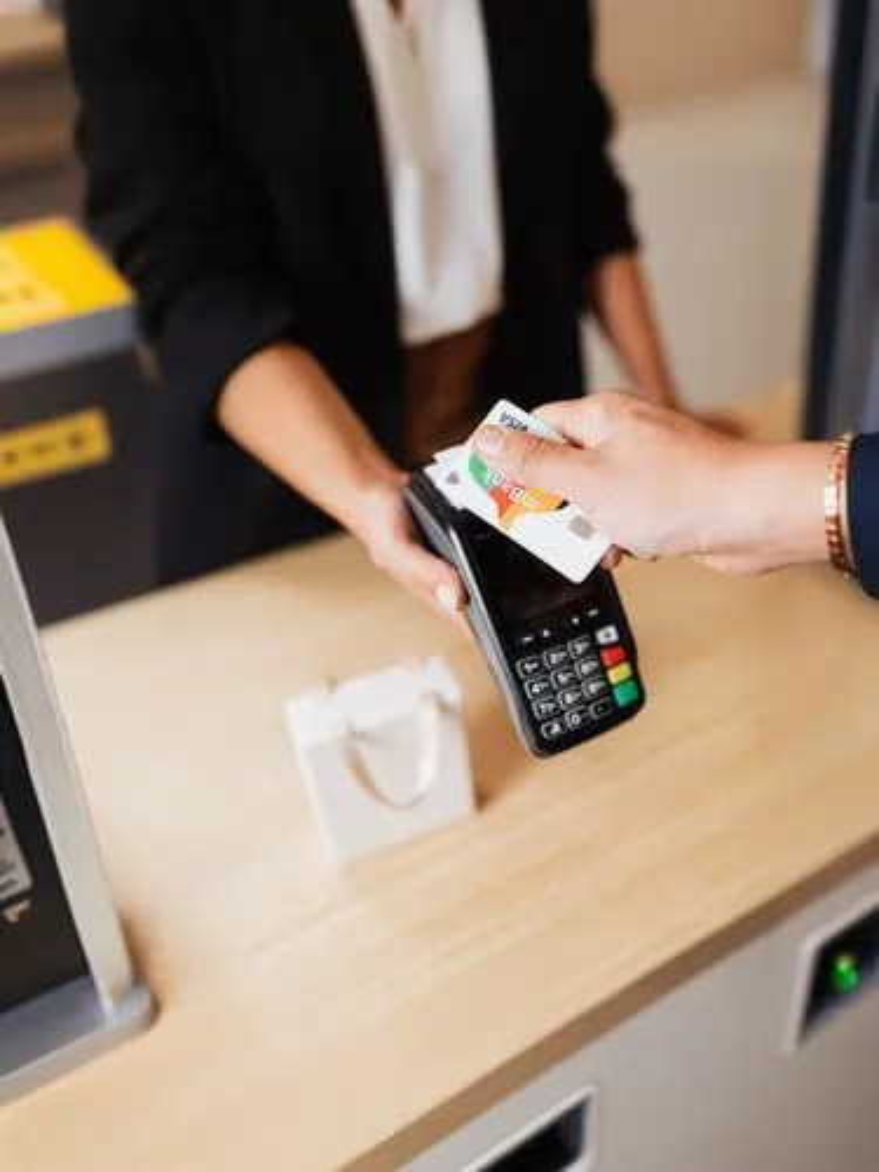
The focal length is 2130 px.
### How long do you think the credit card at (523,502) is in centimeters? Roughly is fine. Leave out the unit.
8

### Teleop here, how wide is the credit card at (523,502) so I can set the jaws in centimeters? Roughly is fine. Leave out the unit.
5

### 3 centimetres of clearance, enough for the payment terminal at (537,629)? (Y/N)
N

### Set the gripper width for the white shopping bag at (383,758): how wide is it in centimeters? Roughly is fine. Leave out the unit.
10

